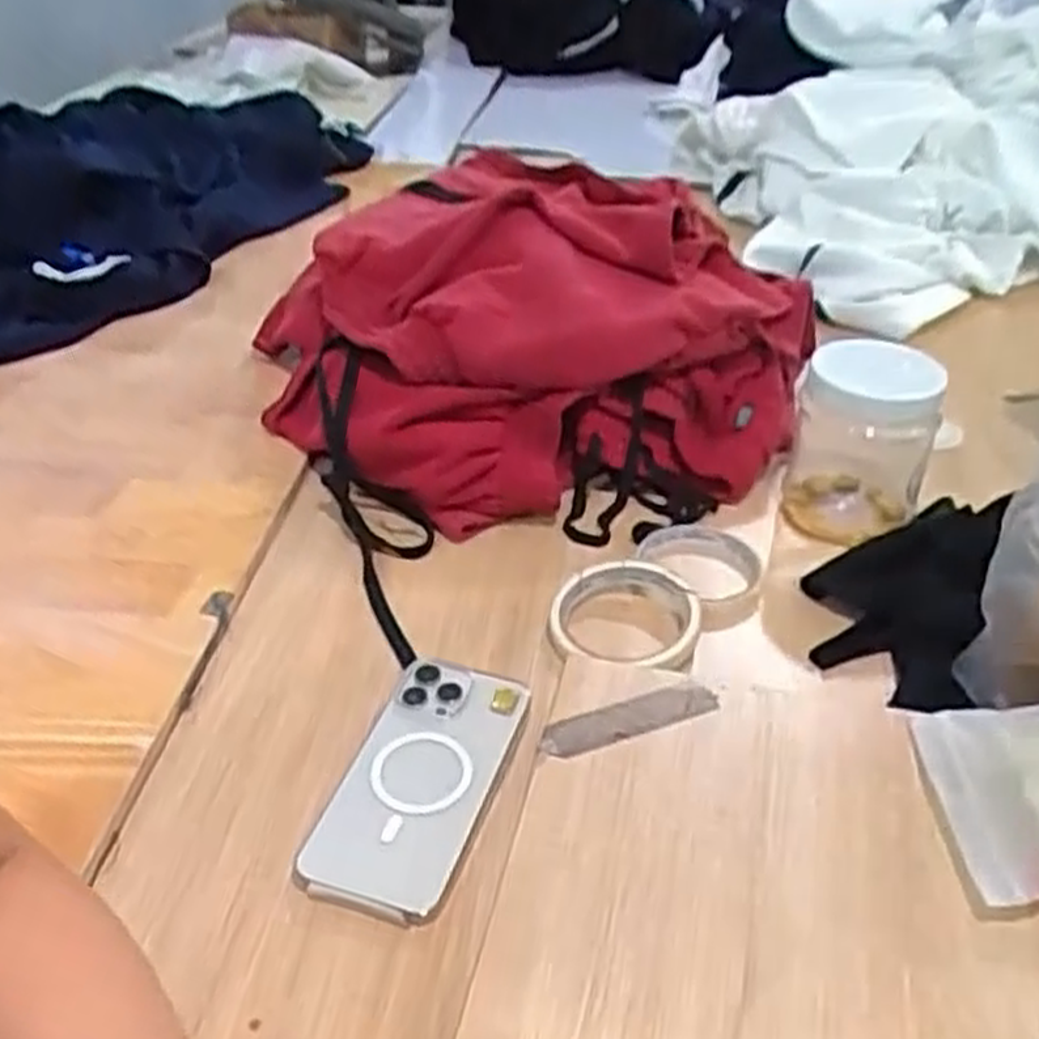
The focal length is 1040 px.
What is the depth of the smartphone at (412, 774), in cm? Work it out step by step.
Opposite edges: (465, 668), (357, 906)
True size across the view ≈ 14.1 cm
Apparent size = √((465 − 357)² + (906 − 668)²) = 261 px
Depth = focal length × true size ÷ apparent size = 1040 × 14.1 ÷ 261 = 56.2 cm
